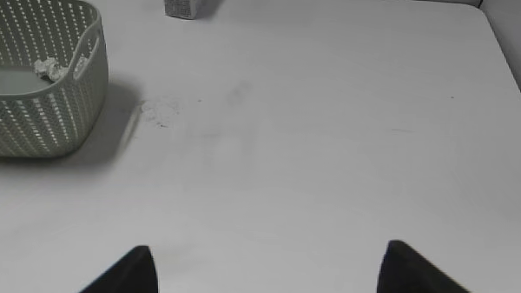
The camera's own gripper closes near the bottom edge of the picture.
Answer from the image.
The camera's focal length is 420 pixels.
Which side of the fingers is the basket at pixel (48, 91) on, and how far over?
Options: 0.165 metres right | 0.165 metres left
0.165 metres left

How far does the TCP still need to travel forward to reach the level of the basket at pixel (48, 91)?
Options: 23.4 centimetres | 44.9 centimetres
23.4 centimetres

